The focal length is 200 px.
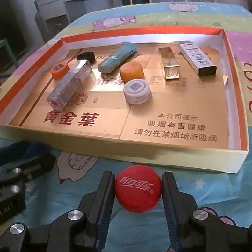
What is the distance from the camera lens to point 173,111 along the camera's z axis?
197 millimetres

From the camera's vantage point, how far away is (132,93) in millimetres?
208

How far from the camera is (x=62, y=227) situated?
0.069 meters

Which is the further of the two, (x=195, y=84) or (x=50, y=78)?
(x=50, y=78)

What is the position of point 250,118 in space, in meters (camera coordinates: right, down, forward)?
(0.125, -0.007, 0.169)

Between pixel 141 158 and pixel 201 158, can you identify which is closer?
pixel 201 158

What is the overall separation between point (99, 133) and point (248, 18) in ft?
1.496

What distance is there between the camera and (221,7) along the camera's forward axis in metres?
0.432

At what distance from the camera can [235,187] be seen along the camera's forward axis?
131 mm

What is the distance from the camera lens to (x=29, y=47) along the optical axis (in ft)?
8.383

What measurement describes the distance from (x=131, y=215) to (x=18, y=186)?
0.289ft

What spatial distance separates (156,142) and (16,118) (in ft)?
0.666

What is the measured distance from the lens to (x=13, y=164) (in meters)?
0.194

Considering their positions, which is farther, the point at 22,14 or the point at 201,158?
the point at 22,14

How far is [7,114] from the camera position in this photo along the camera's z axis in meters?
0.251

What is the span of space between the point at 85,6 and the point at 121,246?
2.211 meters

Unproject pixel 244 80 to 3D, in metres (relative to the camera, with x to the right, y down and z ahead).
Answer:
(0.149, -0.059, 0.211)
